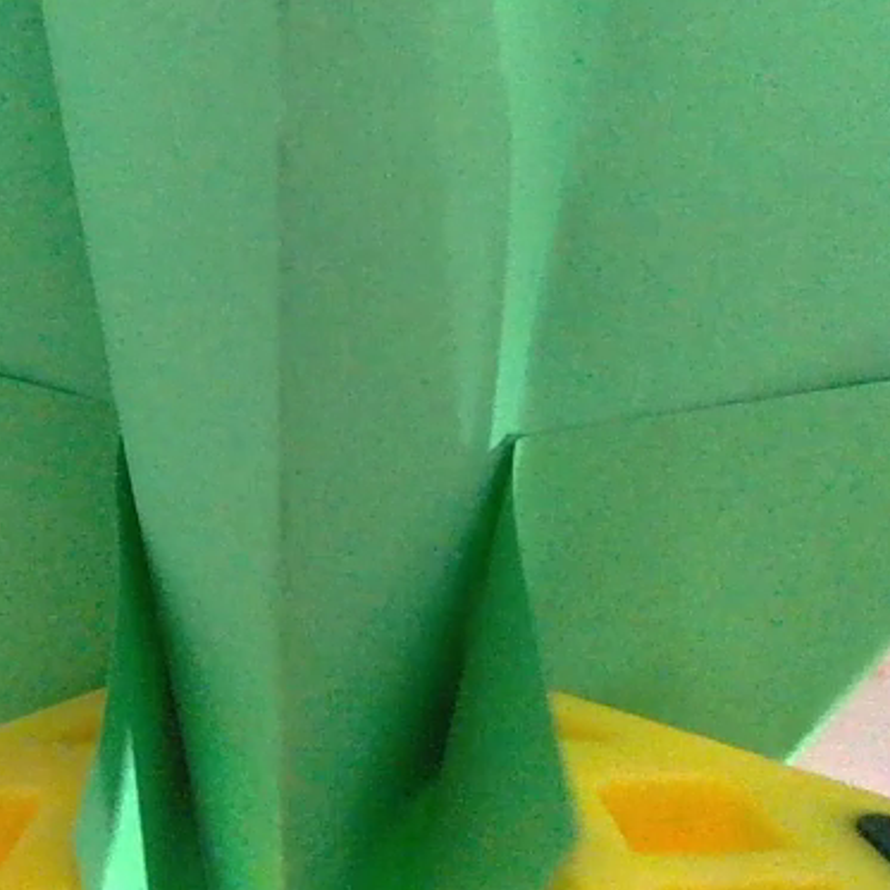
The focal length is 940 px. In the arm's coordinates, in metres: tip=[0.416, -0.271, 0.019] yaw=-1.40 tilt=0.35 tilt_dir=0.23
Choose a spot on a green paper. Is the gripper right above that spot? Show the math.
Green paper: pixel (726, 559)
Where the gripper would land: (322, 727)
Offset right in the picture ~ 0.038 m
Offset up in the picture ~ 0.019 m
Picture right, in the arm's axes = (cos(yaw), sin(yaw)) = (cos(-1.40), sin(-1.40)) = (0.170, -0.985)
Picture up, in the arm's axes = (-sin(yaw), cos(yaw)) = (0.985, 0.170)
Move = offset right * picture right + offset up * picture up = 0.038 * (0.170, -0.985) + 0.019 * (0.985, 0.170) = (0.025, -0.034) m
Target = tip + move = (0.416, -0.271) + (0.025, -0.034) = (0.441, -0.305) m
Length of the move = sqrt(0.025**2 + (-0.034)**2) = 0.042 m
Lined up (within 0.02 m)? 0.042 >= 0.02, so no
